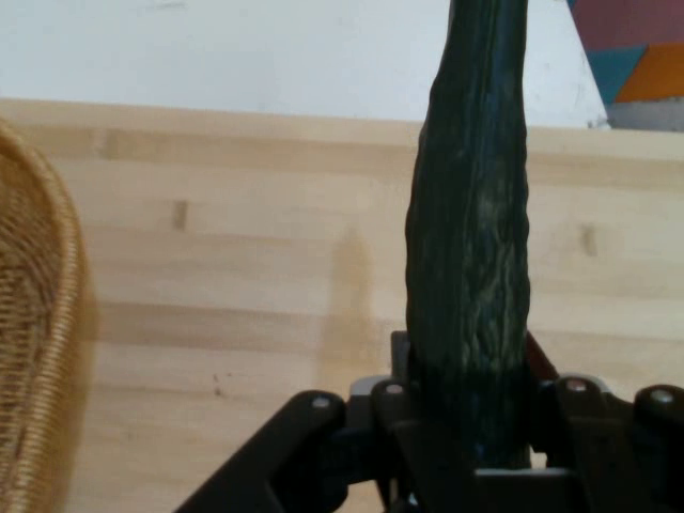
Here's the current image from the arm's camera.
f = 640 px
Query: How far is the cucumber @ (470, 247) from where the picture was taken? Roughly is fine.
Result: Roughly 15 centimetres.
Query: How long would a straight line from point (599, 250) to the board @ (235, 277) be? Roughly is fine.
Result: Roughly 22 centimetres.
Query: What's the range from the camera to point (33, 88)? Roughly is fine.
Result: Roughly 46 centimetres.
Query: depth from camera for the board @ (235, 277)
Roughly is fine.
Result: Roughly 38 centimetres.
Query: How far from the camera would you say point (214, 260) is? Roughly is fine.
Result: Roughly 39 centimetres.
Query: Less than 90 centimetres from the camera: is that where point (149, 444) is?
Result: Yes.
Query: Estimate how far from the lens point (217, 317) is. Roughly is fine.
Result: Roughly 37 centimetres.
